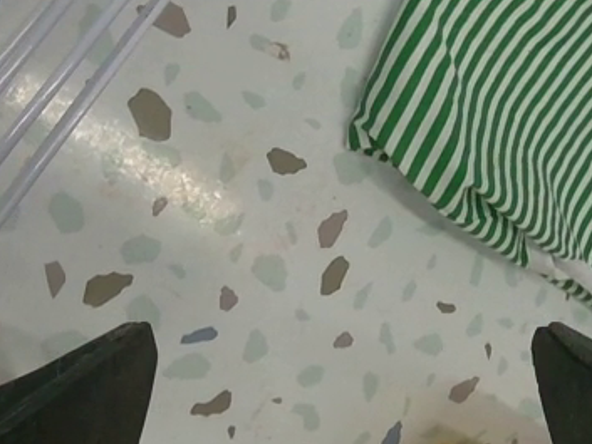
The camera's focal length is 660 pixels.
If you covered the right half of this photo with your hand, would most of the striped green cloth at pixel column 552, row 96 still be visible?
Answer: No.
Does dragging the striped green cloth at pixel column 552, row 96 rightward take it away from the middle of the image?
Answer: Yes.
